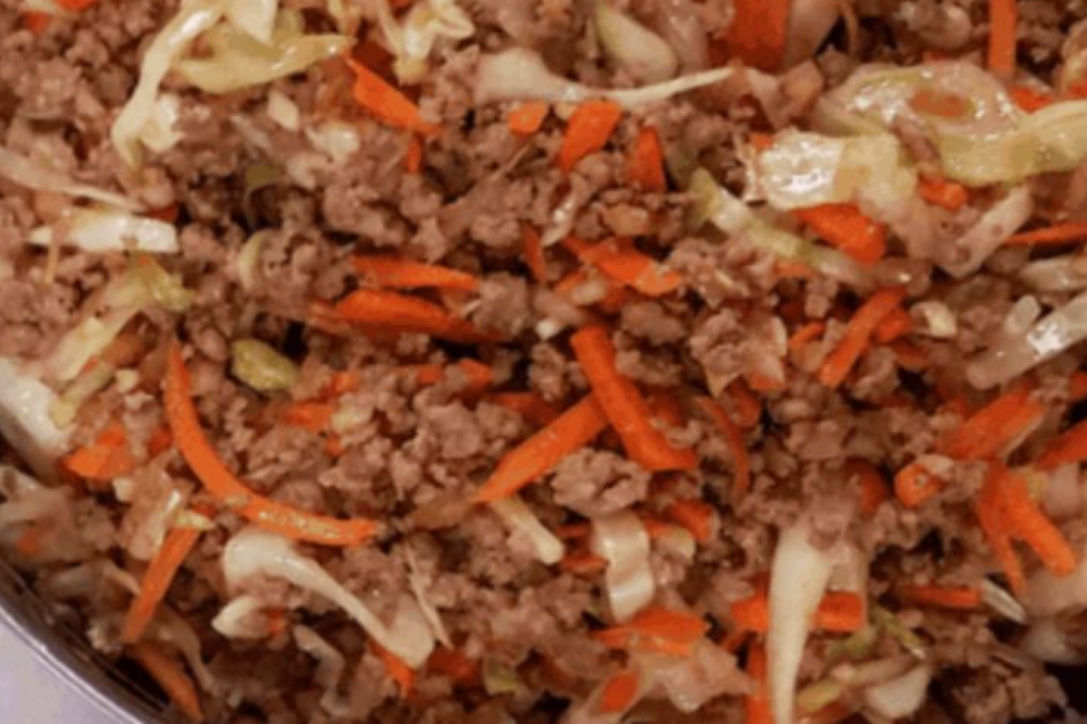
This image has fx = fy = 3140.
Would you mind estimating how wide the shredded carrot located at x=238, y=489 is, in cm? 0.3
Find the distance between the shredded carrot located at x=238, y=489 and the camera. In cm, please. 44.4
